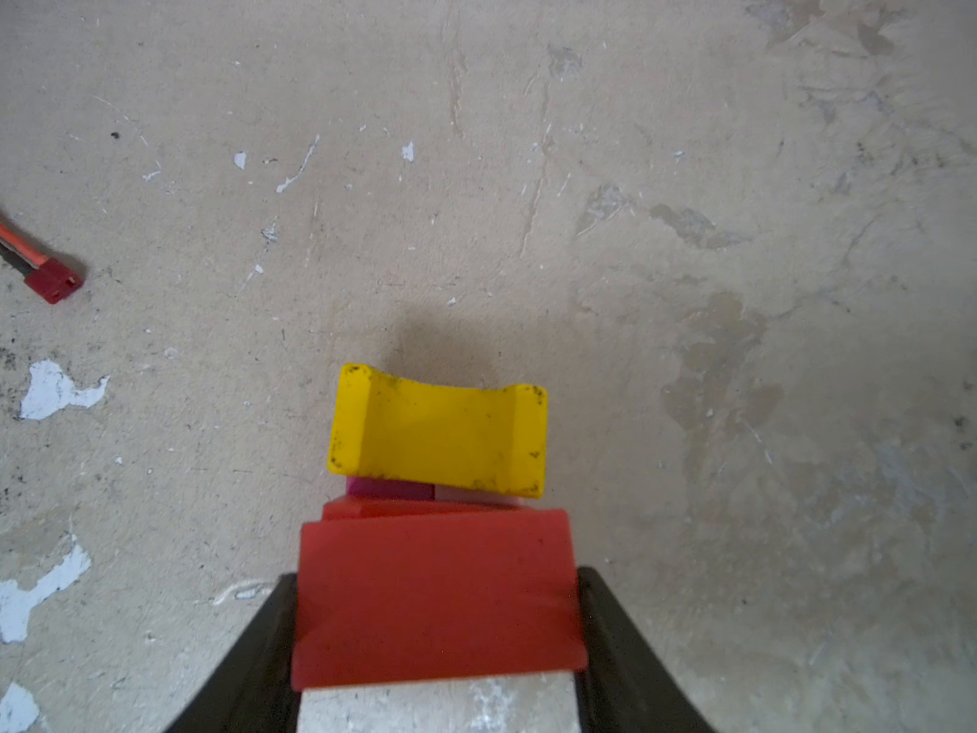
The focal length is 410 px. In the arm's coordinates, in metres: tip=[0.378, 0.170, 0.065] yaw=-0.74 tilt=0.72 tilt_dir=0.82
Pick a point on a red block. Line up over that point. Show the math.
Red block: pixel (436, 603)
Spot straight below the gripper: (424, 600)
Offset right in the image: about 0.002 m
Offset up in the image: about 0.003 m
Image right, in the arm's axes = (cos(yaw), sin(yaw)) = (cos(-0.74), sin(-0.74)) = (0.738, -0.674)
Image up, in the arm's axes = (-sin(yaw), cos(yaw)) = (0.674, 0.738)
Move = offset right * image right + offset up * image up = 0.002 * (0.738, -0.674) + 0.003 * (0.674, 0.738) = (0.003, 0.001) m
Target = tip + move = (0.378, 0.170) + (0.003, 0.001) = (0.381, 0.171) m
Length of the move = sqrt(0.003^2 + 0.001^2) = 0.003 m
Lined up to begin with (within 0.02 m)? 0.003 < 0.02, so yes
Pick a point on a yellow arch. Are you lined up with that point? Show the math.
Yellow arch: pixel (436, 431)
Spot straight below the gripper: (424, 600)
Offset right in the image: about 0.005 m
Offset up in the image: about 0.038 m
Image right, in the arm's axes = (cos(yaw), sin(yaw)) = (cos(-0.74), sin(-0.74)) = (0.738, -0.674)
Image up, in the arm's axes = (-sin(yaw), cos(yaw)) = (0.674, 0.738)
Move = offset right * image right + offset up * image up = 0.005 * (0.738, -0.674) + 0.038 * (0.674, 0.738) = (0.029, 0.025) m
Target = tip + move = (0.378, 0.170) + (0.029, 0.025) = (0.407, 0.195) m
Length of the move = sqrt(0.029^2 + 0.025^2) = 0.038 m
Lined up (within 0.02 m)? 0.038 >= 0.02, so no
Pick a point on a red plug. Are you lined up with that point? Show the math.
Red plug: pixel (53, 286)
Spot straight below the gripper: (424, 600)
Offset right in the image: about -0.137 m
Offset up in the image: about 0.091 m
Image right, in the arm's axes = (cos(yaw), sin(yaw)) = (cos(-0.74), sin(-0.74)) = (0.738, -0.674)
Image up, in the arm's axes = (-sin(yaw), cos(yaw)) = (0.674, 0.738)
Move = offset right * image right + offset up * image up = -0.137 * (0.738, -0.674) + 0.091 * (0.674, 0.738) = (-0.040, 0.159) m
Target = tip + move = (0.378, 0.170) + (-0.040, 0.159) = (0.338, 0.329) m
Length of the move = sqrt((-0.040)^2 + 0.159^2) = 0.164 m
Lined up (within 0.02 m)? 0.164 >= 0.02, so no
